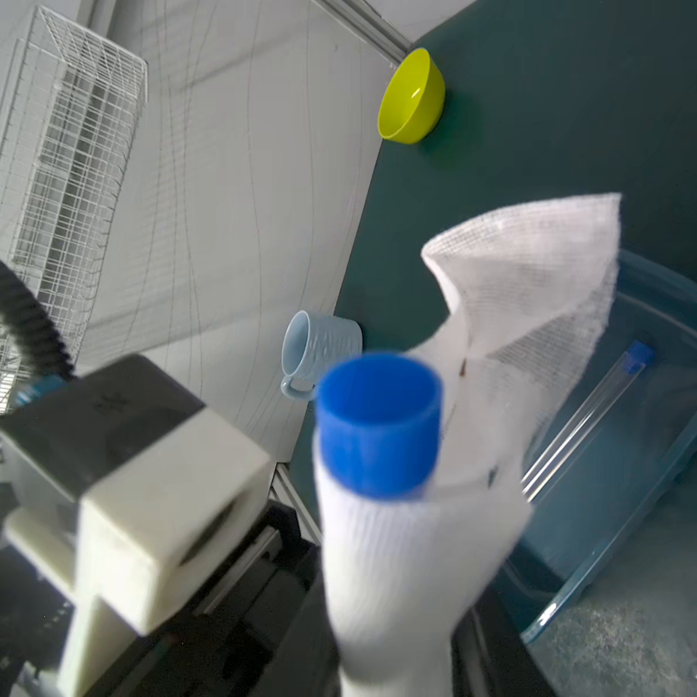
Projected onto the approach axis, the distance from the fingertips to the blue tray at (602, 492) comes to 13.7 cm.
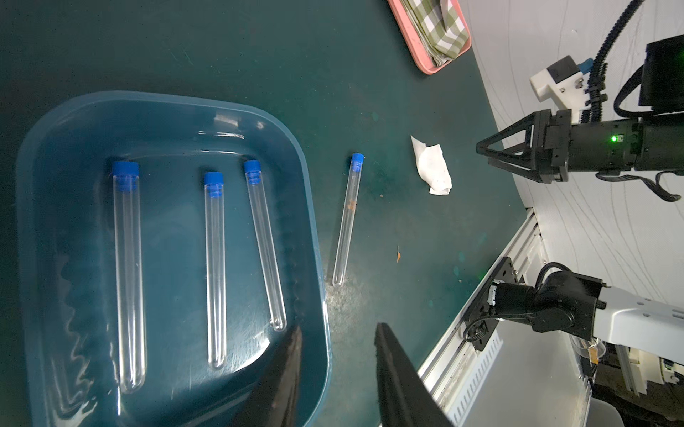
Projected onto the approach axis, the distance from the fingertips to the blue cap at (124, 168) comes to 11.1 cm.
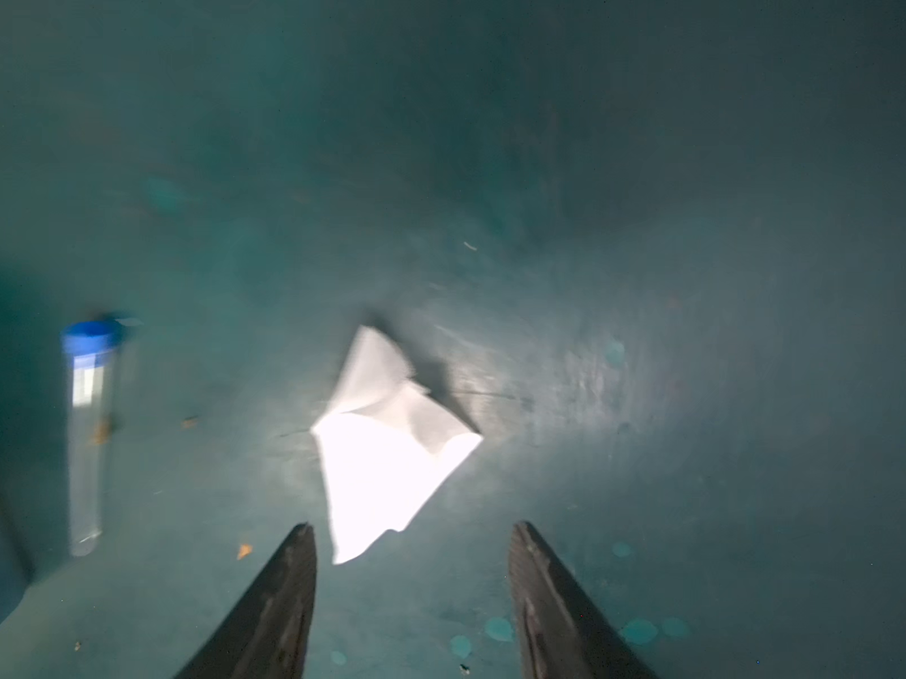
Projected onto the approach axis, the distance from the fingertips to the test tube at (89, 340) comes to 10.9 cm.
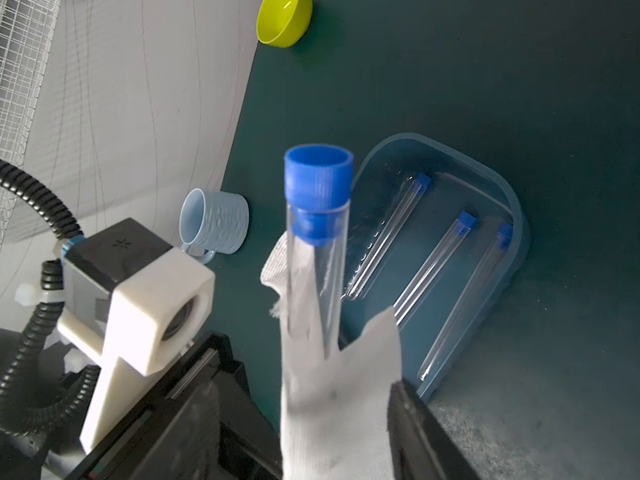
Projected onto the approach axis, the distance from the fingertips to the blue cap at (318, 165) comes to 1.2 cm.
